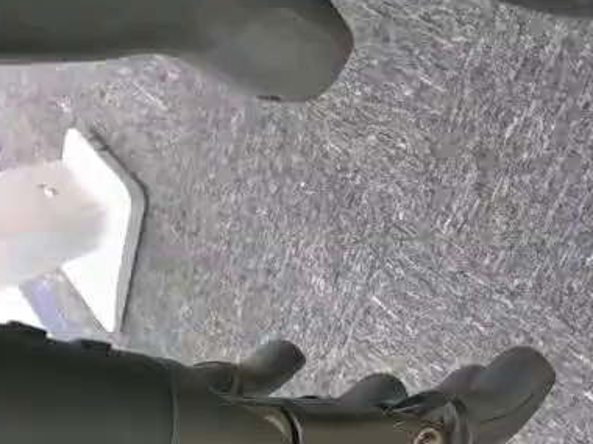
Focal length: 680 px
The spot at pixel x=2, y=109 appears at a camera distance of 144.6 centimetres.
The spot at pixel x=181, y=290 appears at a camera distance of 102.0 centimetres.
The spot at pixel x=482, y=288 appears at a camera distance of 62.1 centimetres.
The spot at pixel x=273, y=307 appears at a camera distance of 86.0 centimetres.
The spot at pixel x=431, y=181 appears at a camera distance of 65.5 centimetres.
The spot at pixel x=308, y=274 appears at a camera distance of 80.4 centimetres.
